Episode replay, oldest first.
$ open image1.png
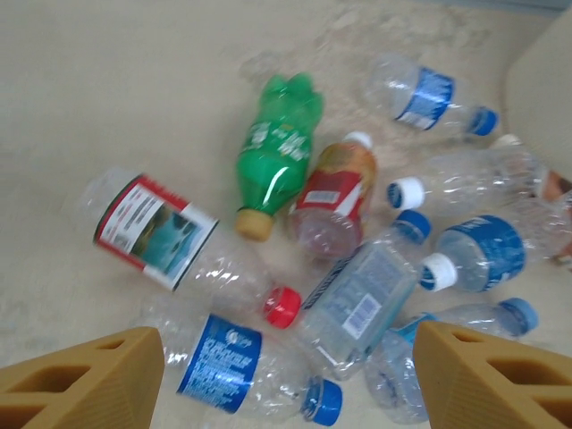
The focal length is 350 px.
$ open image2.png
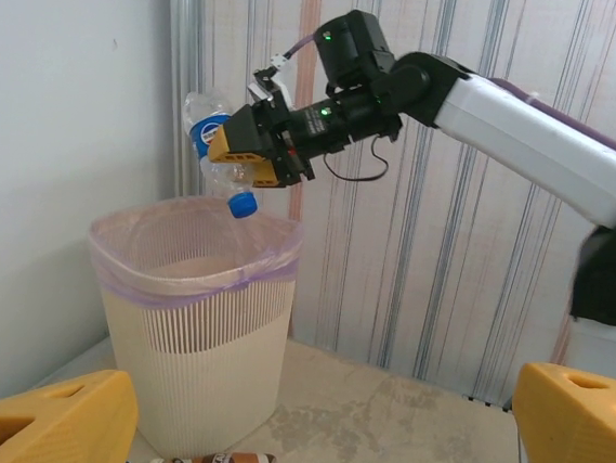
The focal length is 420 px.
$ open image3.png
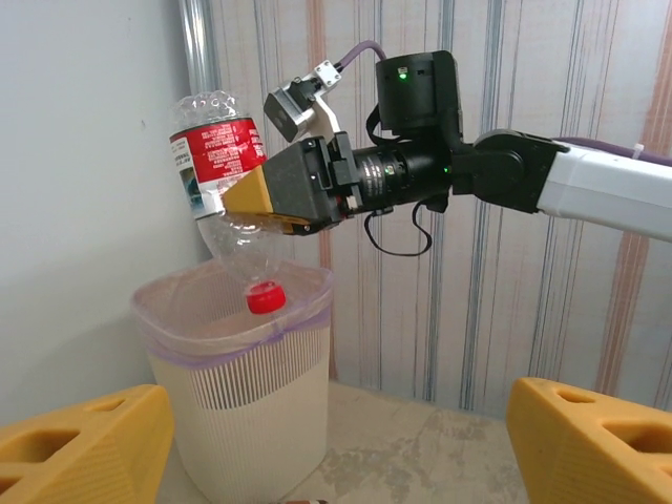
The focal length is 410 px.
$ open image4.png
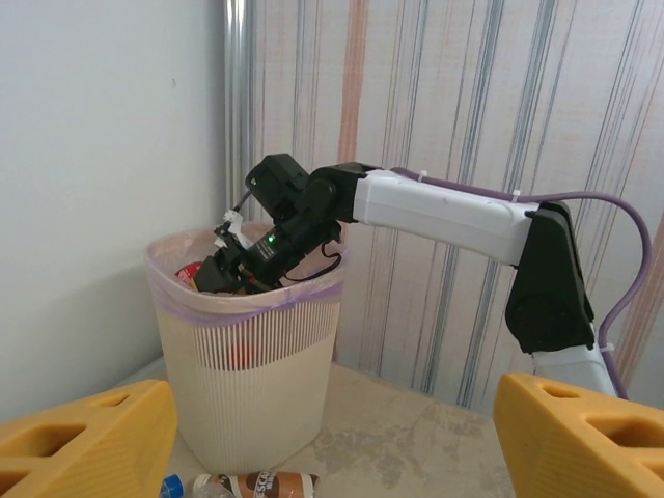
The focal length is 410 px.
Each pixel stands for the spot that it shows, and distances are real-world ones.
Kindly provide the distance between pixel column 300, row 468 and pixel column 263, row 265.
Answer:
~31.9 centimeters
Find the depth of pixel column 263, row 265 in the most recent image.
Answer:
~49.8 centimeters
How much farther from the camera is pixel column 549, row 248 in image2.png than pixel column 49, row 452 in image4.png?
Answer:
60.1 centimeters
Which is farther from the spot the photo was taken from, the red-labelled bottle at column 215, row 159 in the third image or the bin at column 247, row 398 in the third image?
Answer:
The bin
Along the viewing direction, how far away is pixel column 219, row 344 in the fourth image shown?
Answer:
~46.9 centimeters
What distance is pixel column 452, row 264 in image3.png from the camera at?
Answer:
~74.7 centimeters
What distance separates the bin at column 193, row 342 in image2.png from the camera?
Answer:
~49.0 centimeters
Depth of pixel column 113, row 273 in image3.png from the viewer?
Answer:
~76.3 centimeters
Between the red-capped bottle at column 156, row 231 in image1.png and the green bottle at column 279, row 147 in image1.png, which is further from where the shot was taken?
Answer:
The green bottle
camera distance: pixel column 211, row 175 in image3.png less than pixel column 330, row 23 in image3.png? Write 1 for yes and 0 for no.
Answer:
1
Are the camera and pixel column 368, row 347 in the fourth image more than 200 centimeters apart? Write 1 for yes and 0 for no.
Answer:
0
